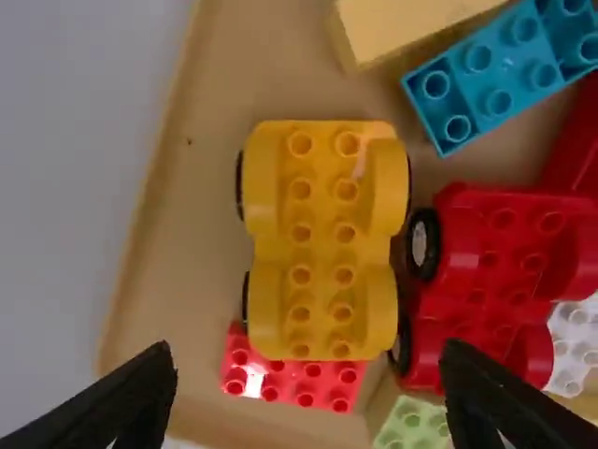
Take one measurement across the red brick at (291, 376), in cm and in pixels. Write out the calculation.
Physical size ≈ 6.5 cm
Opposite edges: (225, 357), (358, 396)
Apparent size = √((358 - 225)² + (396 - 357)²) = 139 px
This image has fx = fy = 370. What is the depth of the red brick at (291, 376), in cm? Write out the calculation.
Depth = focal length × physical size / apparent size = 370 × 6.5 / 139 = 17.3 cm
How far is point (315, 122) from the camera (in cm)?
12.8
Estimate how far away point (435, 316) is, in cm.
14.5
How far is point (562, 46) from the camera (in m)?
0.12
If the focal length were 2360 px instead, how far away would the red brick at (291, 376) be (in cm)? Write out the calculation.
Depth = focal length × physical size / apparent size = 2360 × 6.5 / 139 = 110.4 cm
